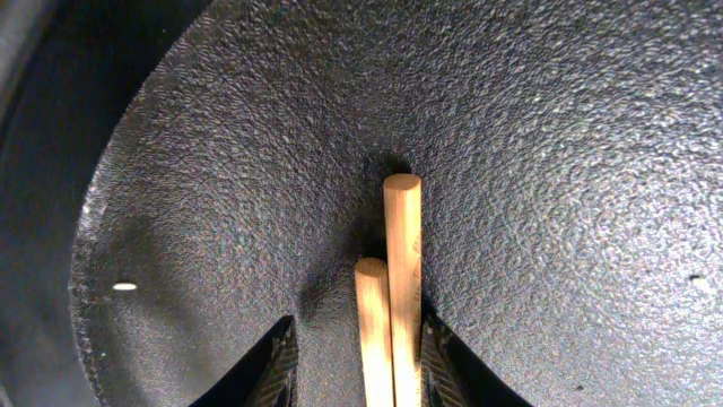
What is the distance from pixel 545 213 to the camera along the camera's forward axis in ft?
0.247

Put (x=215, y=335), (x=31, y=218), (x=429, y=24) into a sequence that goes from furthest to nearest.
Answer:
(x=215, y=335) > (x=31, y=218) > (x=429, y=24)

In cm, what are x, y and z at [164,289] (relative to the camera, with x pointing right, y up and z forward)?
(-5.2, -2.3, 9.6)

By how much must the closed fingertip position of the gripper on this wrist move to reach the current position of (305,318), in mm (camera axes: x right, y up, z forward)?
(-14, 4, 1)

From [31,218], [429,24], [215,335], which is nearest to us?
[429,24]

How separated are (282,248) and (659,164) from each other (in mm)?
78

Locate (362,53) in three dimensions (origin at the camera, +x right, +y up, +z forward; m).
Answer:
(0.000, 0.026, 0.062)

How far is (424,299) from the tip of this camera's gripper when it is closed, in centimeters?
2.1

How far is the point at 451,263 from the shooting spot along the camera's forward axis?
0.266 ft

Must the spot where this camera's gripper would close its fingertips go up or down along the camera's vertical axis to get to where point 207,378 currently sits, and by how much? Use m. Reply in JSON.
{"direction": "down", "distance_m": 0.021}

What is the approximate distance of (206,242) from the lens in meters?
0.087

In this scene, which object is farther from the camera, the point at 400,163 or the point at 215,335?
the point at 215,335

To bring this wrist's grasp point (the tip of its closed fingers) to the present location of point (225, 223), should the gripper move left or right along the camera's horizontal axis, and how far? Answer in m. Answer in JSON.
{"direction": "left", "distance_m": 0.030}

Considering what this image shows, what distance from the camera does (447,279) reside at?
8.3cm

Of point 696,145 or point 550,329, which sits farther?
point 550,329

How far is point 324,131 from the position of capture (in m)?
0.070

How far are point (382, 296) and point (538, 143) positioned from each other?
0.045 m

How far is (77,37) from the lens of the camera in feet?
0.212

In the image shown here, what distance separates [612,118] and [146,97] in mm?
86

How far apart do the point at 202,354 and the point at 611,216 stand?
113 millimetres

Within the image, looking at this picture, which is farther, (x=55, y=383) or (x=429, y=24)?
(x=55, y=383)

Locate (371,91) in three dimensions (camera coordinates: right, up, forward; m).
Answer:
(0.002, 0.020, 0.066)

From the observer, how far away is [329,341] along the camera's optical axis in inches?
3.85

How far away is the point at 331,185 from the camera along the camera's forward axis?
7.6cm

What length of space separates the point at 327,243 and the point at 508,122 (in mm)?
45

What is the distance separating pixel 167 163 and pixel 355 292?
0.050m

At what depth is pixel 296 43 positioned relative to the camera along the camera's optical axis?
63 mm
